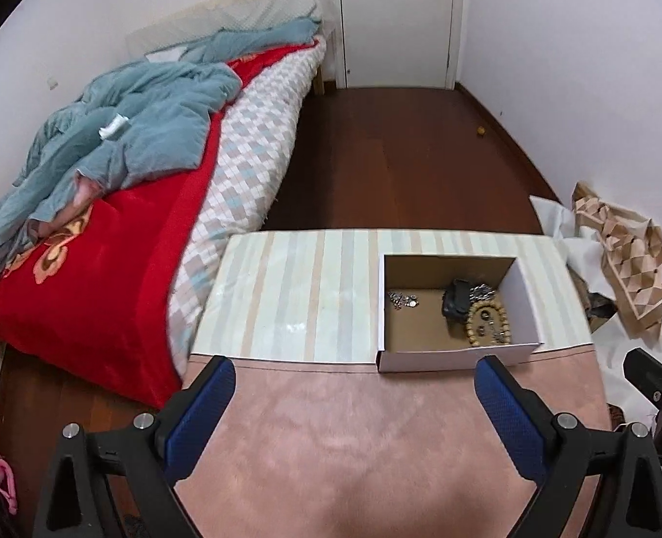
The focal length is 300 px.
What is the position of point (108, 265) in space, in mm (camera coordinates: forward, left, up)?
(391, 368, 7)

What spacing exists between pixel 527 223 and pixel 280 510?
1.255 m

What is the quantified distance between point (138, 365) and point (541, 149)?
63.44 inches

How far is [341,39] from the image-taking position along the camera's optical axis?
1668 mm

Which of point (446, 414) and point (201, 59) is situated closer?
point (446, 414)

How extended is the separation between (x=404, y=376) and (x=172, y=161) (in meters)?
0.576

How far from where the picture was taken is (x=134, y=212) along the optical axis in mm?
470

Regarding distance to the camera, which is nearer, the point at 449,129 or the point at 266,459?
the point at 266,459

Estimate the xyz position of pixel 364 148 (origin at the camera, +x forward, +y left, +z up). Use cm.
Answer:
(141.2, -16.3, 60.8)

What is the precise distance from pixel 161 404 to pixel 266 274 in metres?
0.327

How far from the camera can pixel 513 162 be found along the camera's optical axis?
1288mm

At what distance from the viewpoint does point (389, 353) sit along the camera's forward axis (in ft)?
0.899

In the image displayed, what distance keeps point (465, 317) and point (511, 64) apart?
1601 mm

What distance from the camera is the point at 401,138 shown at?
1.457m

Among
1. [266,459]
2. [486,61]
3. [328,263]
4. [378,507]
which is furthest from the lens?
[486,61]

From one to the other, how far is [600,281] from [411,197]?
79.0 cm

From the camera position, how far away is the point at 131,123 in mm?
573

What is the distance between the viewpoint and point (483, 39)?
1.284 meters

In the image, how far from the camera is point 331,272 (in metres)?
0.419

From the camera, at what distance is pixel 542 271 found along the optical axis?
0.381 metres

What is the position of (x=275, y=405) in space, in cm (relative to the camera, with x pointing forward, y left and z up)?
(31.5, 6.6, -15.6)

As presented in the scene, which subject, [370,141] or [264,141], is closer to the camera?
[264,141]

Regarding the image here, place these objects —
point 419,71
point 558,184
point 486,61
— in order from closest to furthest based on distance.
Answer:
point 558,184 → point 486,61 → point 419,71
